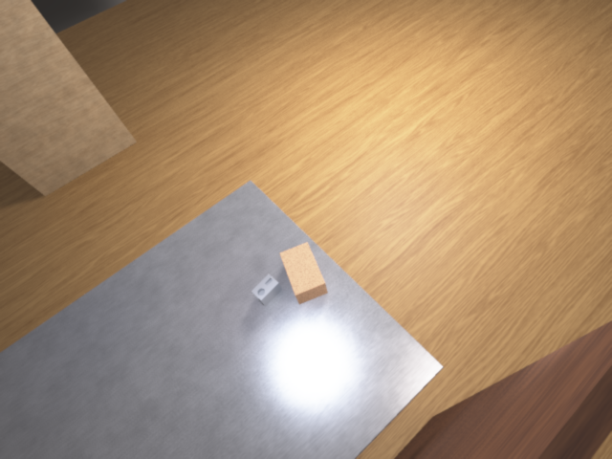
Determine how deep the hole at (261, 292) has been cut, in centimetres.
1.3

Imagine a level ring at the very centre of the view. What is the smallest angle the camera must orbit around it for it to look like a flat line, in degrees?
56

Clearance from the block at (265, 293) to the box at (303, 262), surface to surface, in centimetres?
3.0

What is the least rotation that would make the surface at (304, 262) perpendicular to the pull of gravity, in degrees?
0

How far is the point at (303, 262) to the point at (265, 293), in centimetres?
13.0

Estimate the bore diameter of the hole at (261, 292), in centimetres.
2.1

